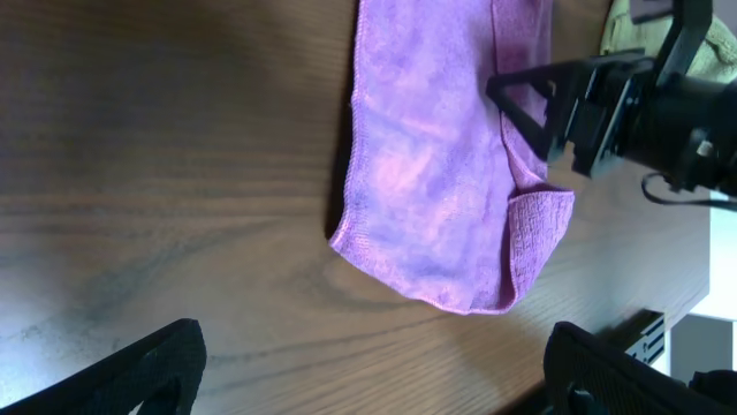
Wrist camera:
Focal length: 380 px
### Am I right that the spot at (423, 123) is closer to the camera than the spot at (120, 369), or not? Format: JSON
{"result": false}

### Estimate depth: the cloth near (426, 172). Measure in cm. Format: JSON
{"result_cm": 27.4}

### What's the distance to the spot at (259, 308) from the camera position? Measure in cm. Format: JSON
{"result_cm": 20.6}

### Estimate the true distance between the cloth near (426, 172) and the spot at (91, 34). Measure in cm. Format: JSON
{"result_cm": 20.3}

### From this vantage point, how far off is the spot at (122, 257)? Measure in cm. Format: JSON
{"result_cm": 16.7}

